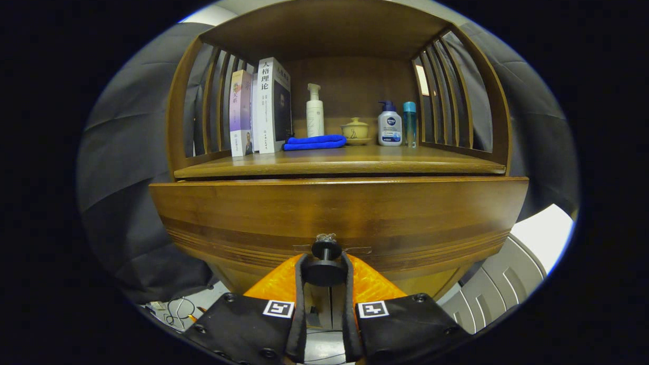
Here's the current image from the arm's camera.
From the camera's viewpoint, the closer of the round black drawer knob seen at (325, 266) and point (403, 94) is the round black drawer knob seen at (325, 266).
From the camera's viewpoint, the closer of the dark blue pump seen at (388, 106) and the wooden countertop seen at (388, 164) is the wooden countertop.
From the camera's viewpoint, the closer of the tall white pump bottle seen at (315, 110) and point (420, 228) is point (420, 228).
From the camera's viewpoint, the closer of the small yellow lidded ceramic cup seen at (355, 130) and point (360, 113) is the small yellow lidded ceramic cup seen at (355, 130).
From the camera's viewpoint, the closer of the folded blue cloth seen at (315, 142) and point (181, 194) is point (181, 194).
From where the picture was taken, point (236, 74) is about 28.1 centimeters away.
